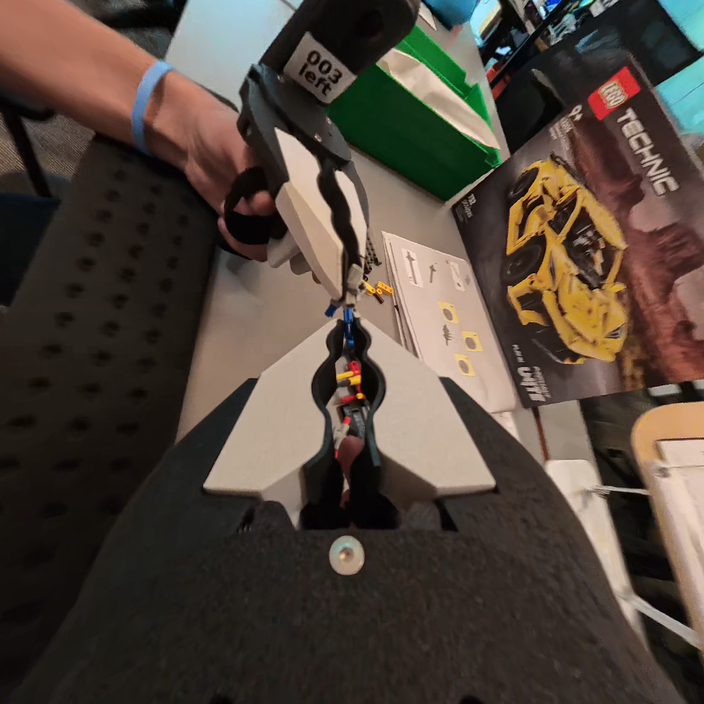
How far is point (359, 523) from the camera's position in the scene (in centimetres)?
22.8

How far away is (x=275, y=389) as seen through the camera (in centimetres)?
9.1

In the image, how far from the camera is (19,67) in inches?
8.15

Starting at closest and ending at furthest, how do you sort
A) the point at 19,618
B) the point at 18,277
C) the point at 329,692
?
the point at 329,692, the point at 19,618, the point at 18,277

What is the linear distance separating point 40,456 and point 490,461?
0.728ft

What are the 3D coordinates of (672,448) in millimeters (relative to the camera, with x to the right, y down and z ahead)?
(367, 111, 338)

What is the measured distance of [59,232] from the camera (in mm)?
198

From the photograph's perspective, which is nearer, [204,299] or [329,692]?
[329,692]

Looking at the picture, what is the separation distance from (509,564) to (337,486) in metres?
0.214

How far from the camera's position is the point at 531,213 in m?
0.442

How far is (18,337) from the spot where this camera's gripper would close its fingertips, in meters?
0.192

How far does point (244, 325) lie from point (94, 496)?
15.2cm

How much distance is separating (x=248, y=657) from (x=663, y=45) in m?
1.703

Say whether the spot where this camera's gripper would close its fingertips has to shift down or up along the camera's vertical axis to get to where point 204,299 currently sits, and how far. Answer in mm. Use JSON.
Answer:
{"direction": "up", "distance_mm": 31}

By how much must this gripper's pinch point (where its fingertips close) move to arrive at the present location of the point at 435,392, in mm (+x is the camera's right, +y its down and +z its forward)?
(26, 27, -63)

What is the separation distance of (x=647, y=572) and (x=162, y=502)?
2241 mm

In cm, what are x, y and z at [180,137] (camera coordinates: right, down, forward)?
(-13.0, -16.3, 22.4)

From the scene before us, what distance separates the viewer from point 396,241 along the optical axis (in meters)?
0.428

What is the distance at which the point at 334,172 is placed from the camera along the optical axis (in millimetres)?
185

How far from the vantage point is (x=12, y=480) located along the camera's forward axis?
0.497 feet

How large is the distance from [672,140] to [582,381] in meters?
0.288

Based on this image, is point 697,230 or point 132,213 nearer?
point 132,213

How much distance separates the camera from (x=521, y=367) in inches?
18.38

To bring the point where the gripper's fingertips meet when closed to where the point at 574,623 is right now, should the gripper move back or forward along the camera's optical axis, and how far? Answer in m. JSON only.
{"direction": "back", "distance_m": 0.110}

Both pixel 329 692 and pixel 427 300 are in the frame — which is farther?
pixel 427 300

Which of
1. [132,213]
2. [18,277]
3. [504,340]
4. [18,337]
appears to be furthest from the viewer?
[504,340]

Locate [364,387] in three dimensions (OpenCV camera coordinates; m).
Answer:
(0.005, 0.013, 0.109)
